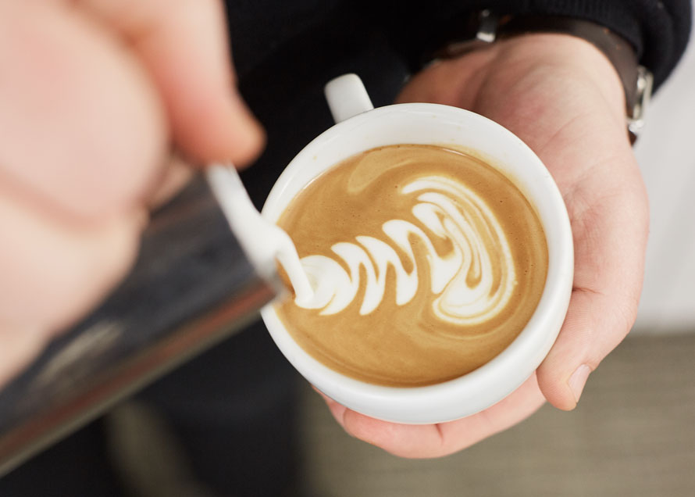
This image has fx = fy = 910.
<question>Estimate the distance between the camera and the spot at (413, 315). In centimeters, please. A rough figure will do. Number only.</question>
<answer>28</answer>
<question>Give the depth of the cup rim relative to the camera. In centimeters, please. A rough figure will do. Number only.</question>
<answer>26</answer>
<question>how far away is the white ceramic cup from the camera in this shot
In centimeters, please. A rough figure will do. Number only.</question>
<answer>29</answer>
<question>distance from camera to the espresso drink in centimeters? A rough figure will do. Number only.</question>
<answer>29</answer>
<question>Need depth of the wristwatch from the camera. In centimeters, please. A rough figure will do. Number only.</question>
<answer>33</answer>
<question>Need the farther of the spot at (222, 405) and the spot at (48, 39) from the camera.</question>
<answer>spot at (222, 405)</answer>
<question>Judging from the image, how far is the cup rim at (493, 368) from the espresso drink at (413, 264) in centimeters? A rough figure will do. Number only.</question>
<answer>5</answer>
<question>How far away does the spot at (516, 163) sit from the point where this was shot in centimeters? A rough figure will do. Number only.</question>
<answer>29</answer>
